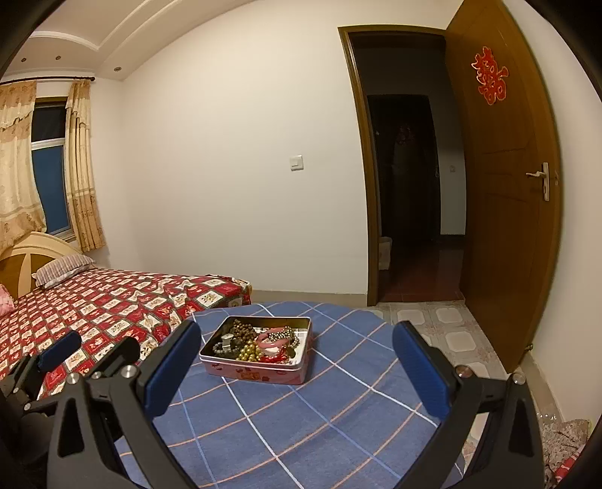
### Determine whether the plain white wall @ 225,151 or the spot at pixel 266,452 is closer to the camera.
spot at pixel 266,452

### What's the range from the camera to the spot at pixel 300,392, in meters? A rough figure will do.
0.33

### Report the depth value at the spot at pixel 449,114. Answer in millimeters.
2127

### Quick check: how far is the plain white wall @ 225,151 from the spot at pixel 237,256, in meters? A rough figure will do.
0.83

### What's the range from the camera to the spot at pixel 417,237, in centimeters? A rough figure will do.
283

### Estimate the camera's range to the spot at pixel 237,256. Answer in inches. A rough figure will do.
71

